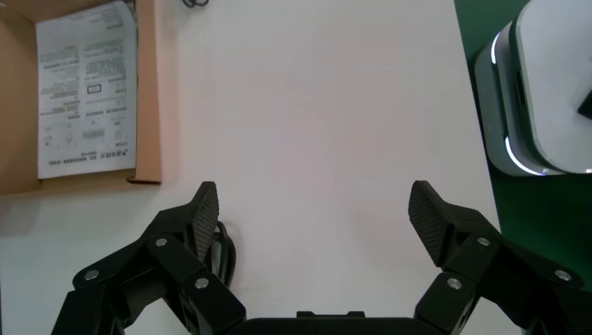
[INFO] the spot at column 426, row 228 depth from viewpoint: 13.6 cm
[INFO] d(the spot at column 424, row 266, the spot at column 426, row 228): 19.8 cm
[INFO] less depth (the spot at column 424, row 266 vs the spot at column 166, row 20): the spot at column 424, row 266
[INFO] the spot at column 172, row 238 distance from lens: 10.6 cm
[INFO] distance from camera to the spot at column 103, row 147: 36.1 cm
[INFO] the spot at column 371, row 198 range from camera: 31.6 cm
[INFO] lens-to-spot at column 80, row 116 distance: 36.7 cm
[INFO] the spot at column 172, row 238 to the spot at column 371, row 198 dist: 24.3 cm
